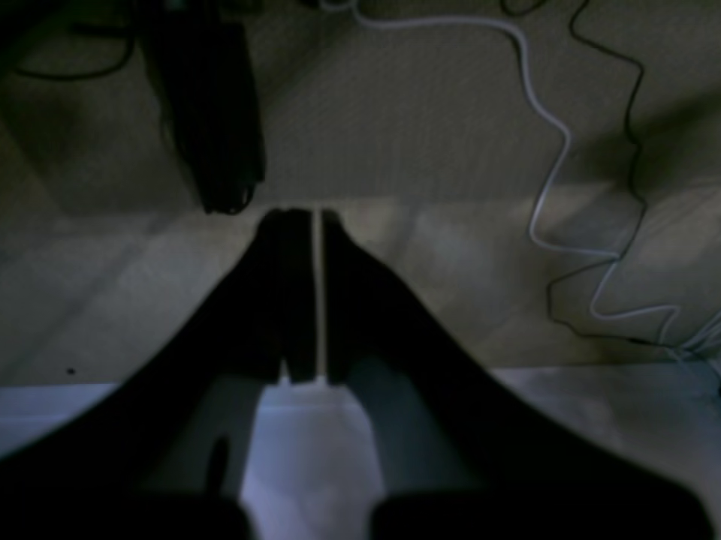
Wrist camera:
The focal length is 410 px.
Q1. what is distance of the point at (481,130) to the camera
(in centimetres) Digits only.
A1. 61.5

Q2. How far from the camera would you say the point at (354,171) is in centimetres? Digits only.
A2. 63.7

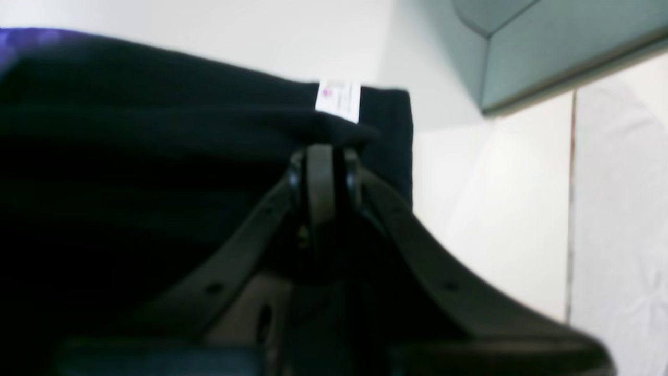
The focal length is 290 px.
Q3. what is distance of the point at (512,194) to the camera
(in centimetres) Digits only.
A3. 31.0

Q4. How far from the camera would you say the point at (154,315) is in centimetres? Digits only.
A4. 5.0

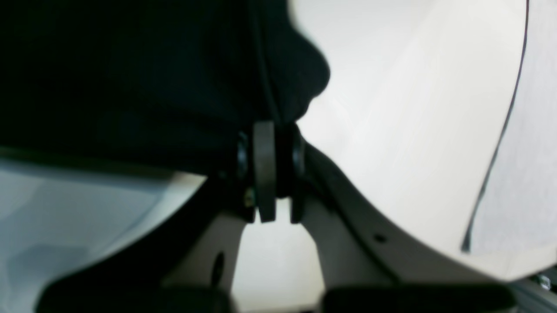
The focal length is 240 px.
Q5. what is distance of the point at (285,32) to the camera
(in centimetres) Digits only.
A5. 15.3

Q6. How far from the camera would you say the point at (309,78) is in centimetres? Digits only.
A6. 16.4

